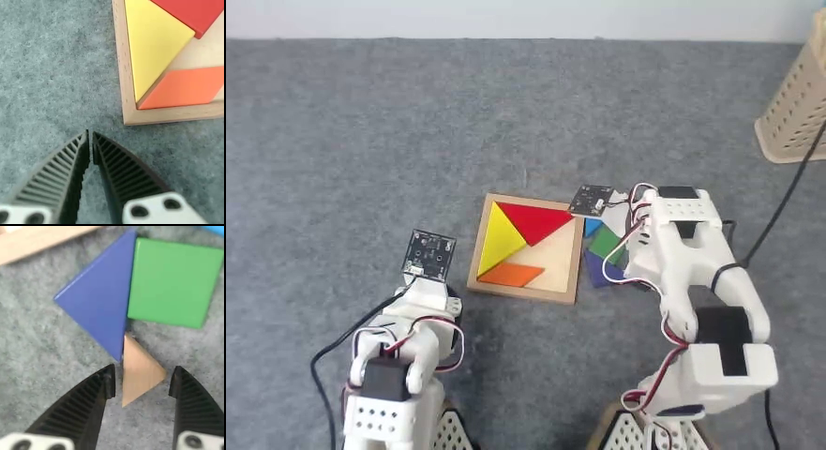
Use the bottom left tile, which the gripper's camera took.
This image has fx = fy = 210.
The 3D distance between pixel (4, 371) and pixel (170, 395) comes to 102mm.
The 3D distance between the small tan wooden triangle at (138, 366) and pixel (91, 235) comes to 67mm.
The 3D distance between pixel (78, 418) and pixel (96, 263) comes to 66mm.
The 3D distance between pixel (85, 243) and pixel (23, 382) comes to 95mm.
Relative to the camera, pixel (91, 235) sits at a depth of 93mm.
